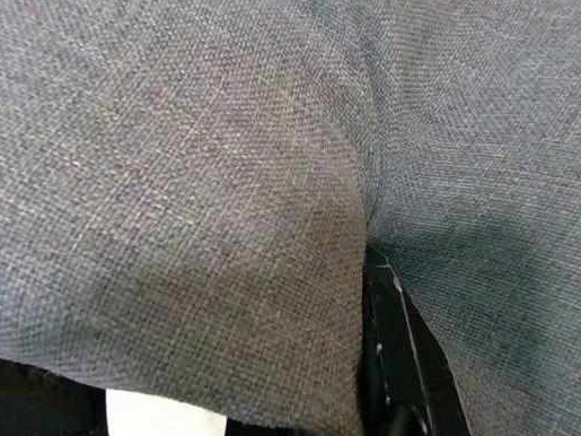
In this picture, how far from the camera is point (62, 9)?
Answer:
Roughly 6.7 centimetres from the viewpoint.
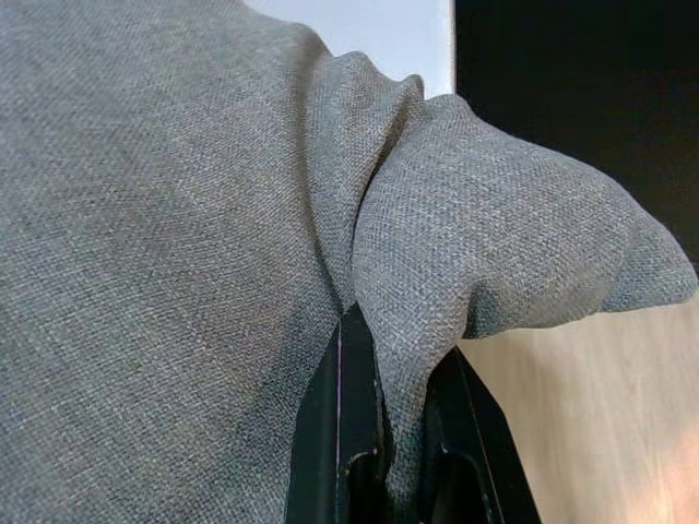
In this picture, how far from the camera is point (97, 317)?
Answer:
Roughly 8.0 centimetres from the viewpoint.
